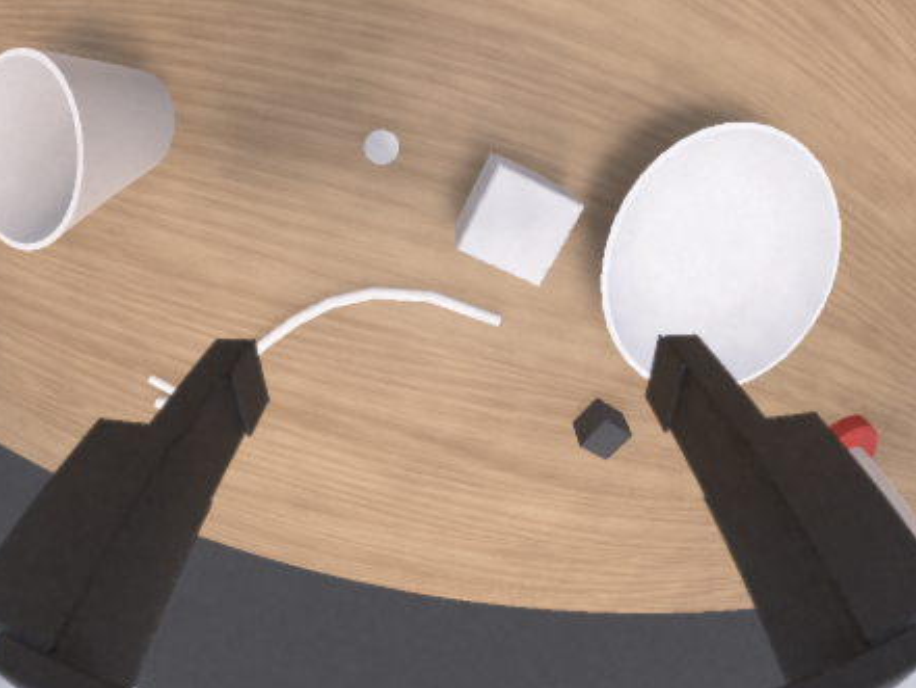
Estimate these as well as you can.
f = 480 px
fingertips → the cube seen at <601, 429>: 8.0 inches
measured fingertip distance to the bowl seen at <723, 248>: 8.7 inches
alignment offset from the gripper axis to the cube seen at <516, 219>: right by 1.0 inches, up by 0.3 inches
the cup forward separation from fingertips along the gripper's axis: 4.2 inches
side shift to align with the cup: left by 8.7 inches
